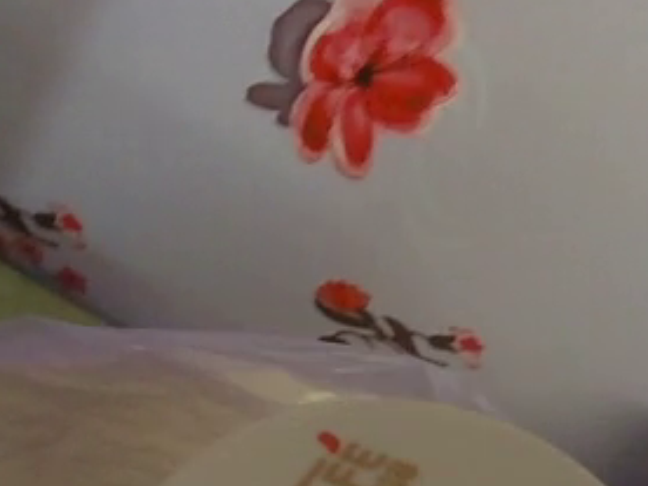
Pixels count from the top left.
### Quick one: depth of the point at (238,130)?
Looks like 18.9 inches.

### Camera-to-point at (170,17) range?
About 17.7 inches from the camera.

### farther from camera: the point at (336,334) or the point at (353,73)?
the point at (336,334)

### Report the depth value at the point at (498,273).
About 19.3 inches.

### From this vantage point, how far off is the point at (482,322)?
20.2 inches, roughly.

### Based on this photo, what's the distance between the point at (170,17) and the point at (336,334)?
Best guess: 8.2 inches.

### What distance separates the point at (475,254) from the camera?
The point at (475,254) sits about 19.1 inches away.

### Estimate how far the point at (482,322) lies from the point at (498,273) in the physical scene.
Roughly 1.5 inches in a straight line.

